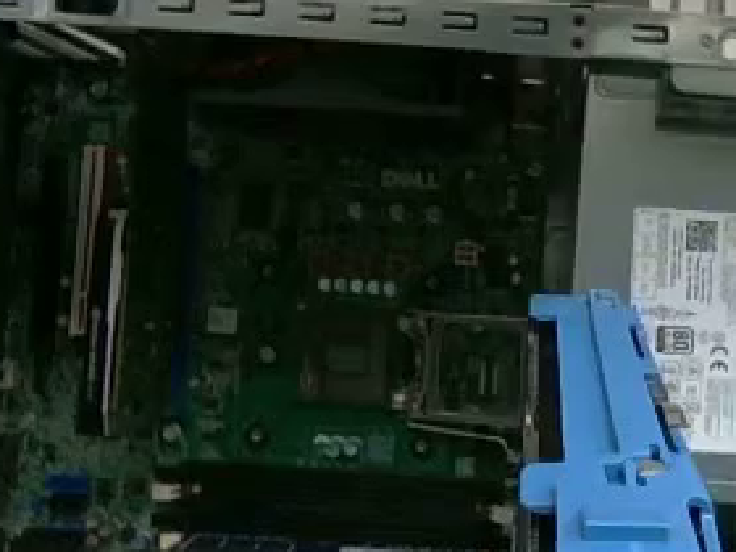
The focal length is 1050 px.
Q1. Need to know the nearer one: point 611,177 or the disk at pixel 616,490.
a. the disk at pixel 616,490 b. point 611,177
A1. a.

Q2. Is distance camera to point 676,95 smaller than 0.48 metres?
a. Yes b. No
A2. a.

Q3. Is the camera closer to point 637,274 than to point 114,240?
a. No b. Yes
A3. b.

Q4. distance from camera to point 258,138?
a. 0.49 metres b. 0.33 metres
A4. a.

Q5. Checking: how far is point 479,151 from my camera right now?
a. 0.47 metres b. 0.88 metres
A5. a.

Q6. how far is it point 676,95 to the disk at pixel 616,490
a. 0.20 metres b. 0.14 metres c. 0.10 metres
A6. a.

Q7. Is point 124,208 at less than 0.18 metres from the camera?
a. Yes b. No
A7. b.

